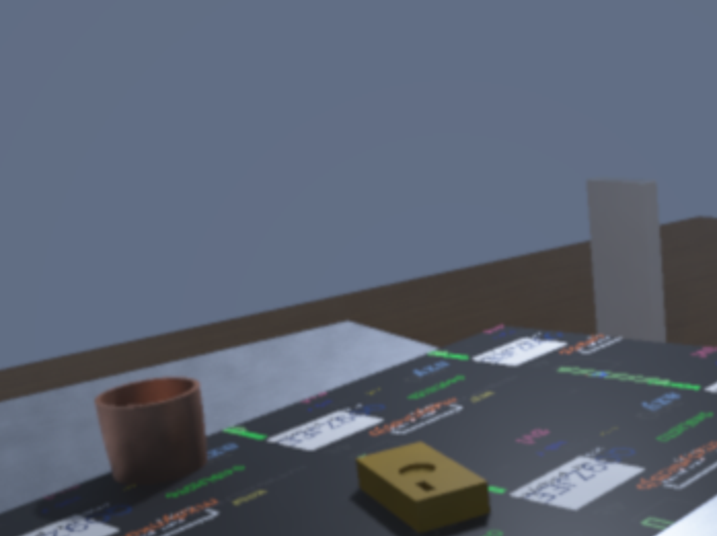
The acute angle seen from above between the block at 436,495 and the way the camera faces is 21 deg.
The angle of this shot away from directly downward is 80 deg.
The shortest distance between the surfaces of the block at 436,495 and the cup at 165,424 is 0.135 metres.
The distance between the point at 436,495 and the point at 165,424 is 0.228 metres.
